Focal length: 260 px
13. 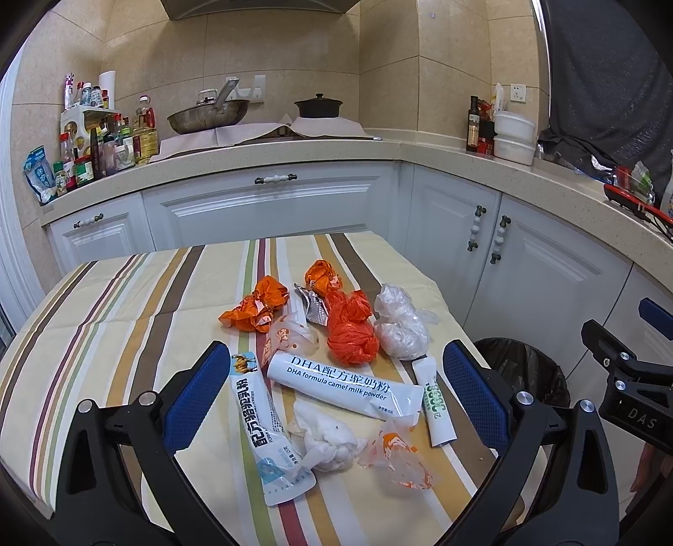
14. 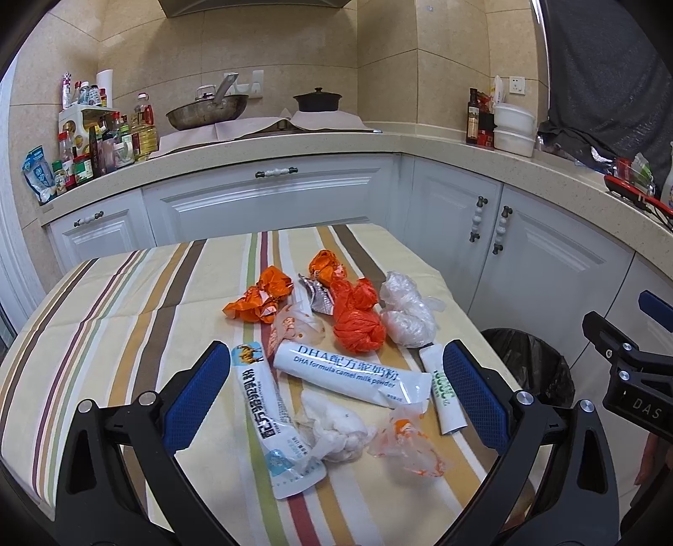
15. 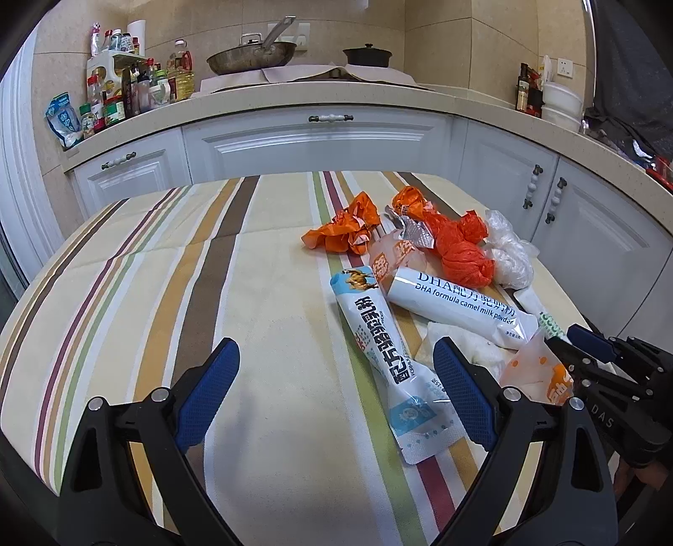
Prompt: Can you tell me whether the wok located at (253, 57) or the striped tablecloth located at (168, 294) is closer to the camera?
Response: striped tablecloth

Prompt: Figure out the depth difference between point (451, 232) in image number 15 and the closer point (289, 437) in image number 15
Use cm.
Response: 9.1

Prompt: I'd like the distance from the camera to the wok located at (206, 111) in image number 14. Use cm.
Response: 63.8

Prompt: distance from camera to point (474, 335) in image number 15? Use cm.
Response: 13.4

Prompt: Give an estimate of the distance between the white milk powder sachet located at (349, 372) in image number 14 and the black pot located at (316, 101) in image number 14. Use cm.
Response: 95.8

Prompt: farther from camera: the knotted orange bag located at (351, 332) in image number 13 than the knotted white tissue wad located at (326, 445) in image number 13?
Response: Yes.

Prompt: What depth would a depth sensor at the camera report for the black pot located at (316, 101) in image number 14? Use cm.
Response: 82.2

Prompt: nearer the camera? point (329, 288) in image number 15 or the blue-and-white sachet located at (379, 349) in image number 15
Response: blue-and-white sachet located at (379, 349) in image number 15

